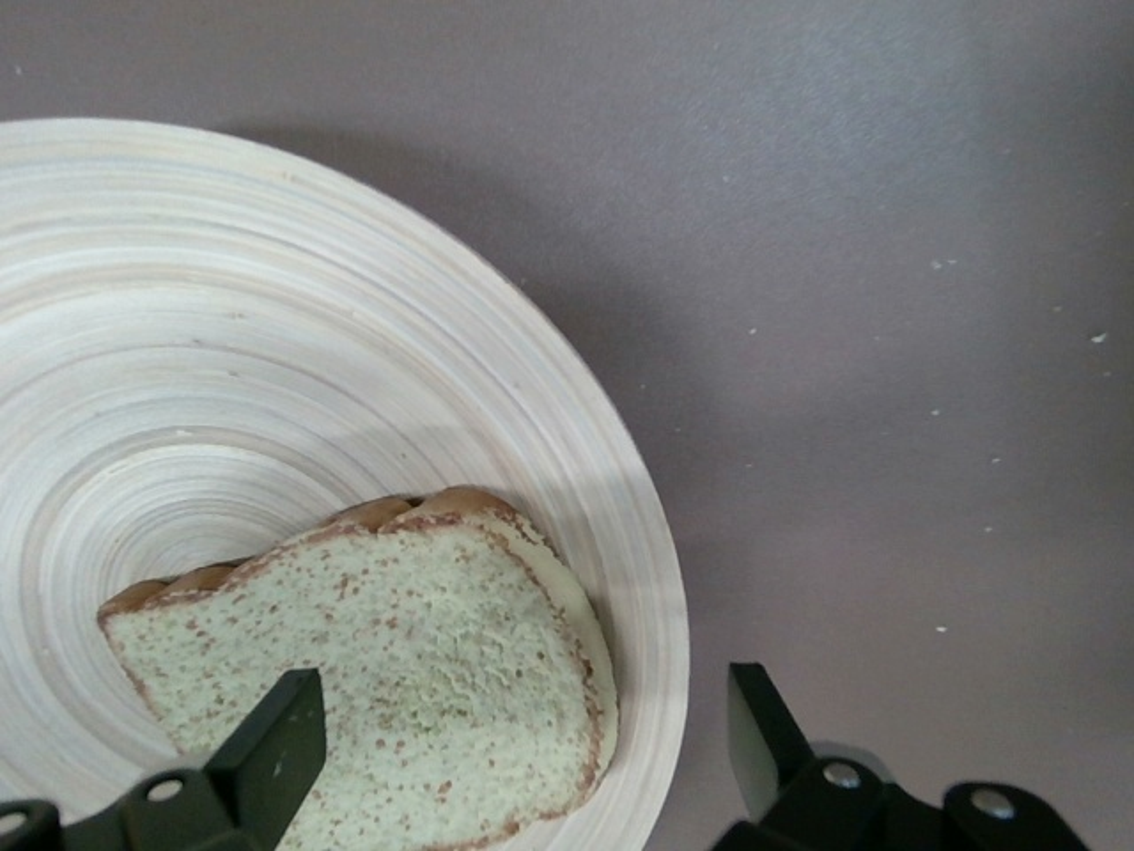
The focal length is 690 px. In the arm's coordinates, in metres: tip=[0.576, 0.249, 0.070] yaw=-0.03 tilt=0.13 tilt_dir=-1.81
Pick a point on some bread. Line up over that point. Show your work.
Bread: pixel (450, 637)
Spot straight below the gripper: (532, 630)
Error right in the picture ≈ -0.023 m
Error up in the picture ≈ -0.005 m
Picture right, in the arm's axes = (cos(yaw), sin(yaw)) = (cos(-0.03), sin(-0.03)) = (1.000, -0.030)
Picture up, in the arm's axes = (-sin(yaw), cos(yaw)) = (0.030, 1.000)
Move = error right · picture right + error up · picture up = -0.023 · (1.000, -0.030) + (-0.005) · (0.030, 1.000) = (-0.023, -0.004) m
New position = tip + move = (0.576, 0.249) + (-0.023, -0.004) = (0.553, 0.245) m
Distance to move = √((-0.023)² + (-0.004)²) = 0.023 m
Lined up already (within 0.02 m)? 0.023 ≥ 0.02, so no
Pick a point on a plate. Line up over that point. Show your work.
Plate: pixel (250, 350)
Spot straight below the gripper: (532, 630)
Error right in the picture ≈ -0.078 m
Error up in the picture ≈ 0.074 m
Picture right, in the arm's axes = (cos(yaw), sin(yaw)) = (cos(-0.03), sin(-0.03)) = (1.000, -0.030)
Picture up, in the arm's axes = (-sin(yaw), cos(yaw)) = (0.030, 1.000)
Move = error right · picture right + error up · picture up = -0.078 · (1.000, -0.030) + 0.074 · (0.030, 1.000) = (-0.076, 0.076) m
New position = tip + move = (0.576, 0.249) + (-0.076, 0.076) = (0.500, 0.325) m
Distance to move = √((-0.076)² + 0.076²) = 0.107 m
Lined up already (within 0.02 m)? 0.107 ≥ 0.02, so no
